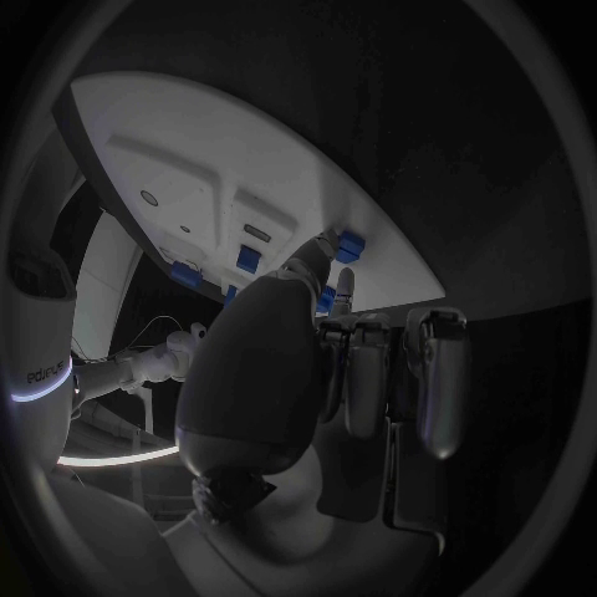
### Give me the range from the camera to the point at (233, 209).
~12.0 cm

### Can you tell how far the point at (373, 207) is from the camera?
~9.9 cm

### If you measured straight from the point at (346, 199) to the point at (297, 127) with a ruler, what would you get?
~4.7 cm

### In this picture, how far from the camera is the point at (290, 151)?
~8.0 cm

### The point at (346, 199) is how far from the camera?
~10.0 cm

